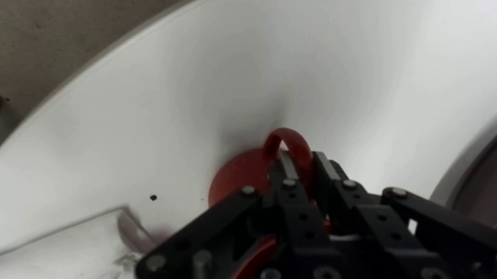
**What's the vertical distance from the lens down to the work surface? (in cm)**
16.8

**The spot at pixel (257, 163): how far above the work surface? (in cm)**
1.6

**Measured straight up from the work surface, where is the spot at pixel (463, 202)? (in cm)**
2.0

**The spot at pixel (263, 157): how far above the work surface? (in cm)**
1.5

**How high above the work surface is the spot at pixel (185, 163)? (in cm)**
0.0

